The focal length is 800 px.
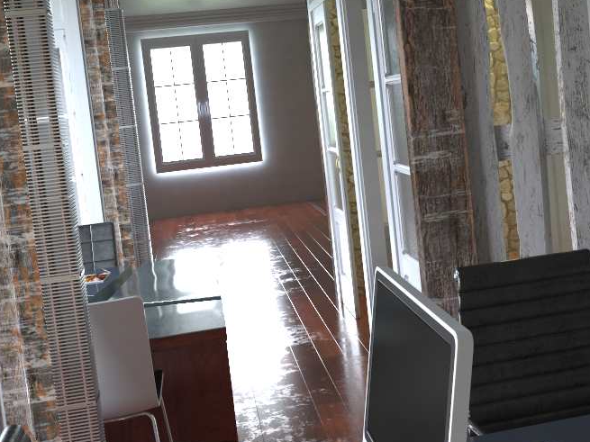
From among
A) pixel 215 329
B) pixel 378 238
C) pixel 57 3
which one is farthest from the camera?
pixel 57 3

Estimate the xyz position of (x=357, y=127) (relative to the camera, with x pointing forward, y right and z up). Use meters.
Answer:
(4.76, 0.37, 0.56)

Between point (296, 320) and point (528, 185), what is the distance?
3343mm

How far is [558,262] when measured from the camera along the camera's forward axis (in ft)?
7.49

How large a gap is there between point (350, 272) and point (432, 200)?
3051 mm

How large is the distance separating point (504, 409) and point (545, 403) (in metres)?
0.12

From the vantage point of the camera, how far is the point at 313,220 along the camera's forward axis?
1028 centimetres

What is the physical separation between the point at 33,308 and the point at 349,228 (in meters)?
3.23

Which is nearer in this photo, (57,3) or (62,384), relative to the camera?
(62,384)

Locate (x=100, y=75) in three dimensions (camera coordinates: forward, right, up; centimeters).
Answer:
(543, -131, 99)

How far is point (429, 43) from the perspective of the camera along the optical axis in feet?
8.01

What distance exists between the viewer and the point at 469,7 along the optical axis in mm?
2482

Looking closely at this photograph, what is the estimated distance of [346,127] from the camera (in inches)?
238

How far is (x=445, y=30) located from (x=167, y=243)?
25.0ft

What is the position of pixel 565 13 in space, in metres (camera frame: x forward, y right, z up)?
(2.53, 0.89, 0.68)

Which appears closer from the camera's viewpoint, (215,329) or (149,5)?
(215,329)

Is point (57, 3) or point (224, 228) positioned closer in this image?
point (57, 3)

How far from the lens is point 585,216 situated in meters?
2.63

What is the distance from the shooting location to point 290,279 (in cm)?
705

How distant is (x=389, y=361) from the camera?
1394 mm

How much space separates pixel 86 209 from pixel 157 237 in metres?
4.81

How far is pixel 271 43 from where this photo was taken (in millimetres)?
12001

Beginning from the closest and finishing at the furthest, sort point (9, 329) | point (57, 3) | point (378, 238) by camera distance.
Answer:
point (9, 329) → point (378, 238) → point (57, 3)
